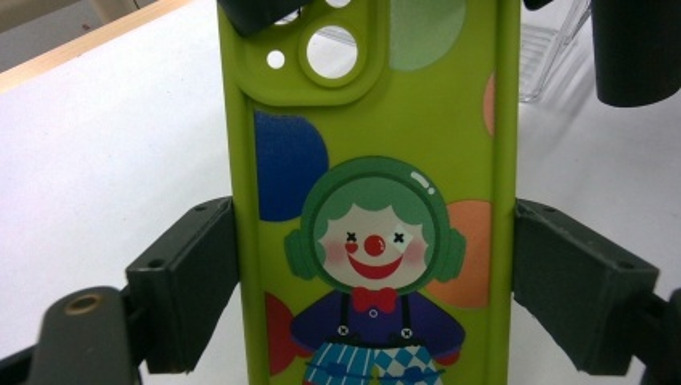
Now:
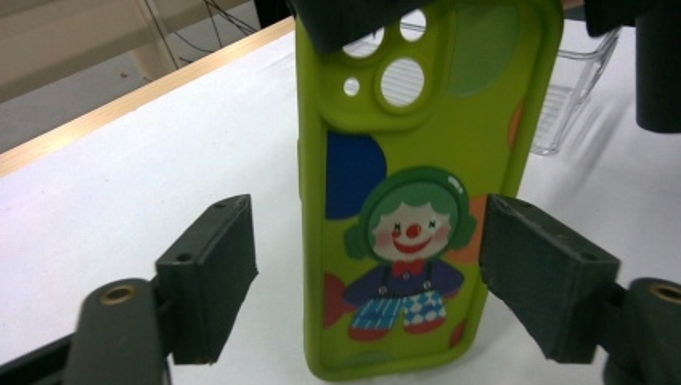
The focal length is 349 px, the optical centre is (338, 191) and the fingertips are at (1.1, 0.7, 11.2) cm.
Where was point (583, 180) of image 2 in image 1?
[566, 129]
